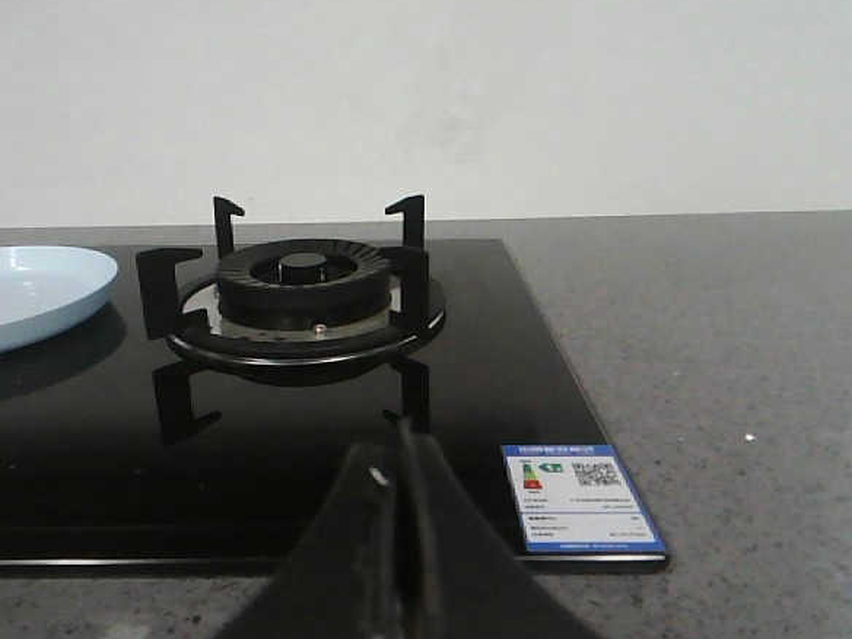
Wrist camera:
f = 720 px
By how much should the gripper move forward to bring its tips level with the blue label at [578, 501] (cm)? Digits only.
12.3
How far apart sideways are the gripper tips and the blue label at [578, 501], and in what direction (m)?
right 0.068
